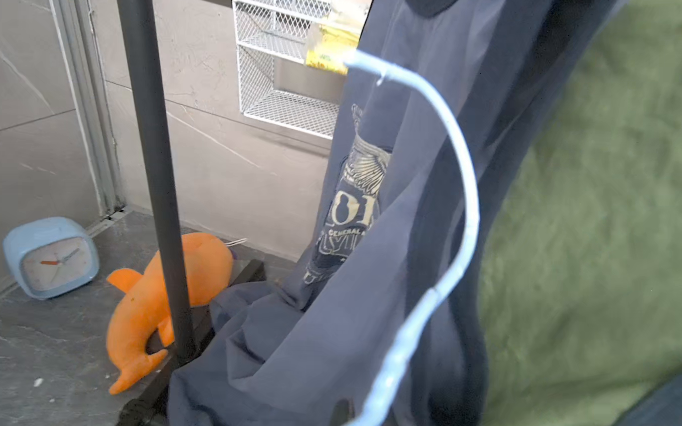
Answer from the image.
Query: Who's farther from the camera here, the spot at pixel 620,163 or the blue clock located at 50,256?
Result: blue clock located at 50,256
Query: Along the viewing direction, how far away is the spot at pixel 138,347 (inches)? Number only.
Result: 18.0
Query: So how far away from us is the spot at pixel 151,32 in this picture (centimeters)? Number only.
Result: 26.5
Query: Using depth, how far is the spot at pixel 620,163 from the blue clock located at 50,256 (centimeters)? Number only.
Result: 65.2
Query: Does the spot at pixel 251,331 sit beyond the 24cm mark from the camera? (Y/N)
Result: Y.
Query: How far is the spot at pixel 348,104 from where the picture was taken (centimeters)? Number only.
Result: 34.5
